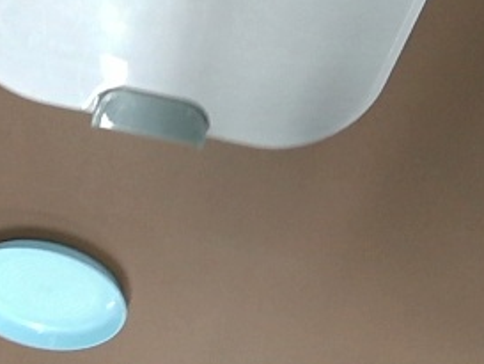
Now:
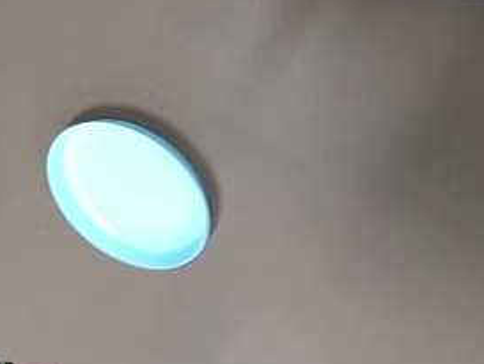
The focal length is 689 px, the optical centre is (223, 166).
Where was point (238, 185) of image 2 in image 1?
[140, 263]
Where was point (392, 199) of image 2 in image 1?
[275, 242]
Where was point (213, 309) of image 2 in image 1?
[148, 361]
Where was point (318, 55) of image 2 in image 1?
[179, 153]
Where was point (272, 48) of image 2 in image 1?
[137, 156]
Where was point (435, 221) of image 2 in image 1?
[314, 248]
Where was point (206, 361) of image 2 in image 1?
out of view
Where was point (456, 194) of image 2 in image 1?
[325, 226]
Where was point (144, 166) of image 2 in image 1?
[50, 270]
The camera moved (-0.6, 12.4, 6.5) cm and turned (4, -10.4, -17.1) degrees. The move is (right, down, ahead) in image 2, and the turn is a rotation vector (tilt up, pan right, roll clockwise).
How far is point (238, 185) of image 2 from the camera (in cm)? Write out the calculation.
Same point in image 1: (140, 263)
Lens distortion: small
Corrected for the turn = (140, 263) rotated by (-4, 10.4, 17.1) degrees = (231, 301)
Disparity in y = 301 − 185 = 116 px
Pixels from centre = 301 − 166 = 135 px
Depth = (focal length × move down − pixels from centre × move ahead) ÷ disparity = (689 × 12.4 − 135 × 6.5) ÷ 116 = (8543.6 − 877.5) ÷ 116 = 7666.1 ÷ 116 = 66.1 cm
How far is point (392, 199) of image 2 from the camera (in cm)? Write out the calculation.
Same point in image 1: (275, 242)
Lens distortion: small
Corrected for the turn = (275, 242) rotated by (-4, 10.4, 17.1) degrees = (370, 325)
Disparity in y = 325 − 199 = 126 px
Pixels from centre = 325 − 166 = 159 px
Depth = (focal length × move down − pixels from centre × move ahead) ÷ disparity = (689 × 12.4 − 159 × 6.5) ÷ 126 = (8543.6 − 1033.5) ÷ 126 = 7510.1 ÷ 126 = 59.6 cm
